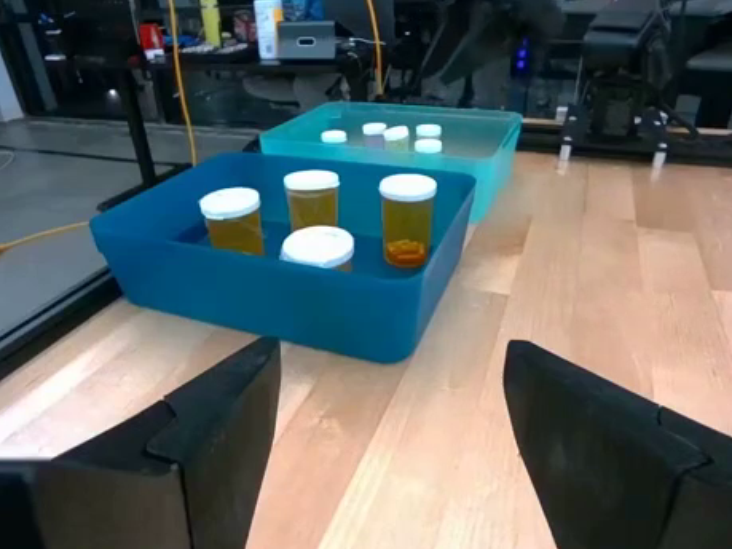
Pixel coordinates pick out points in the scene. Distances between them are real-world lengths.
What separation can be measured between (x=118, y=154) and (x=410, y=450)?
140.95 inches

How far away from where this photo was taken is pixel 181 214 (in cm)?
46.3

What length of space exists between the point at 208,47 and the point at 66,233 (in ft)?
3.596

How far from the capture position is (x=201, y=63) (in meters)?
1.905

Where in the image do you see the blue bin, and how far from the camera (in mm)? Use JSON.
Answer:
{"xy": [297, 296], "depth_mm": 319}

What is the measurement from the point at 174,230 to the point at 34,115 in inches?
178.90

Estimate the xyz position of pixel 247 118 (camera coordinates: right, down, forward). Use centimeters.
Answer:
(-75.6, -98.9, 326.5)

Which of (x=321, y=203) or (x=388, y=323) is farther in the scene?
(x=321, y=203)

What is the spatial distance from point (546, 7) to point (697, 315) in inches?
10.96

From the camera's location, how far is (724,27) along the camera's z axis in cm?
100.4

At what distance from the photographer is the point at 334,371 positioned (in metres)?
0.325

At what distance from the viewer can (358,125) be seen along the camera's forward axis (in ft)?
2.246

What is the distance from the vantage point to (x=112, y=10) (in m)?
2.084

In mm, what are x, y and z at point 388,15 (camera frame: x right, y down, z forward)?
(81, -970, 1934)

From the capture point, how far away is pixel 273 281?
1.046 ft

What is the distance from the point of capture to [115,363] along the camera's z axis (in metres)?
0.334

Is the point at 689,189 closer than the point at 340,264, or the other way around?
the point at 340,264

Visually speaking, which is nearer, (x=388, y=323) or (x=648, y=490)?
(x=648, y=490)
